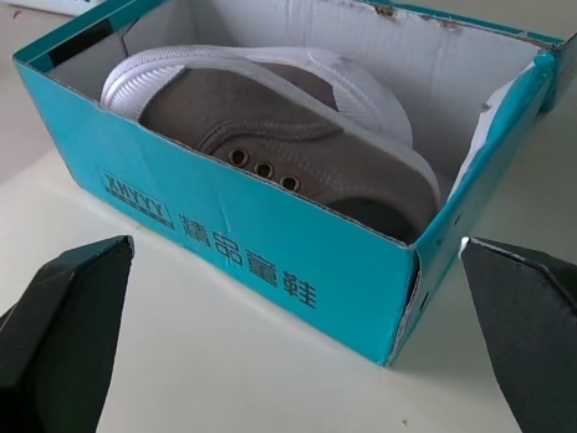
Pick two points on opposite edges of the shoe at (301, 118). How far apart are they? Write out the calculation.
True span ≈ 13.9 cm
Edges: (150, 50), (435, 178)
Span in the image = √((435 - 150)² + (178 - 50)²) = 312 px
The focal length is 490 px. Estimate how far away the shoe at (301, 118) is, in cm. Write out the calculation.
Depth = focal length · true span / span in the image = 490 · 13.9 / 312 = 21.8 cm
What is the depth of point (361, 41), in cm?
26.4
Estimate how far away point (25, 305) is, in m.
0.070
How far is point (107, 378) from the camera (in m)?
0.085
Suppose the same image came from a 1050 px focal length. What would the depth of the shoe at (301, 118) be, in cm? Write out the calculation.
Depth = focal length · true span / span in the image = 1050 · 13.9 / 312 = 46.8 cm
